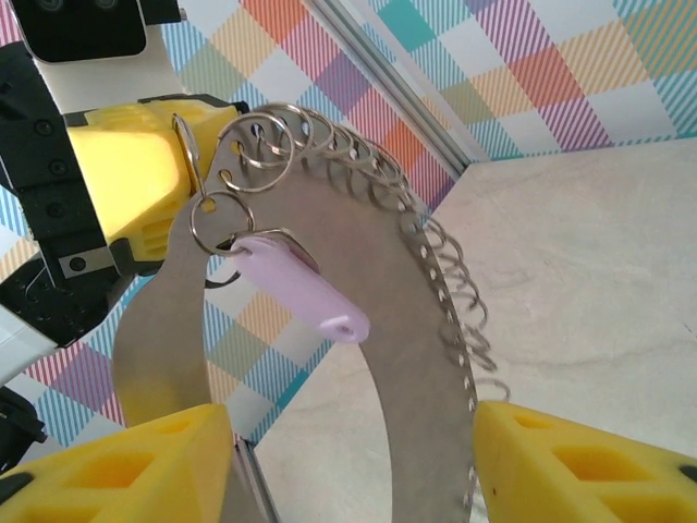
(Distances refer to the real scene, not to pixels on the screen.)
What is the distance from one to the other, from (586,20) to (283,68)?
1.595ft

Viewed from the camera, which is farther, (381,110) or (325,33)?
(381,110)

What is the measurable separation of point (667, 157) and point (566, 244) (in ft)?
0.515

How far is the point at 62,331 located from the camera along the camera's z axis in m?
0.281

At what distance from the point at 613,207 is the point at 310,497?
0.553m

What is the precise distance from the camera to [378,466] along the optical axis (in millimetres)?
535

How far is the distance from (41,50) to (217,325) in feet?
2.193

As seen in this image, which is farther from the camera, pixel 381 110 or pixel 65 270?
pixel 381 110

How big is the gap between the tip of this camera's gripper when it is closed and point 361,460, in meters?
0.525

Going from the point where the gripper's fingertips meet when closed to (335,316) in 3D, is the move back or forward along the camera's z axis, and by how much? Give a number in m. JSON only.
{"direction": "forward", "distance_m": 0.024}

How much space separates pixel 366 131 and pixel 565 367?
1.928ft

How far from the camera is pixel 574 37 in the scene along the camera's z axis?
53.6cm

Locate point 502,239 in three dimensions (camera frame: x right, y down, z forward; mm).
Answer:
(243, -36, 652)

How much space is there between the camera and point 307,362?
0.871m

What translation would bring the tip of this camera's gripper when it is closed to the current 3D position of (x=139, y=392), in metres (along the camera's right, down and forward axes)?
(-0.057, 0.001, 0.024)

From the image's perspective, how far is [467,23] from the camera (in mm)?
627

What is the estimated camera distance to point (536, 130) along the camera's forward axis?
71.4 cm

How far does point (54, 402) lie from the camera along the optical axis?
70.1 centimetres

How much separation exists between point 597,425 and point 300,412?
1.613 feet

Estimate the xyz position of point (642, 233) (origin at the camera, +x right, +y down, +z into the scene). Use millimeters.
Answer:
(338, -33, 480)

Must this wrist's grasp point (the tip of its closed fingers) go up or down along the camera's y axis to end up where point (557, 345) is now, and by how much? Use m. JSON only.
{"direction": "down", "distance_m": 0.056}

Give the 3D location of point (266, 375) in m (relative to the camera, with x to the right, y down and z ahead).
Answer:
(-0.151, 0.220, 0.838)

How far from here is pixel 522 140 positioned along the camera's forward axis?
755mm

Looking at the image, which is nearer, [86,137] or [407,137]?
[86,137]

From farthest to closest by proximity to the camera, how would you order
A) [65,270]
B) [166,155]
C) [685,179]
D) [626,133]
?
[626,133]
[685,179]
[65,270]
[166,155]

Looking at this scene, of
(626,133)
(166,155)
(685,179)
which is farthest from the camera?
(626,133)

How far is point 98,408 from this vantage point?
28.66 inches
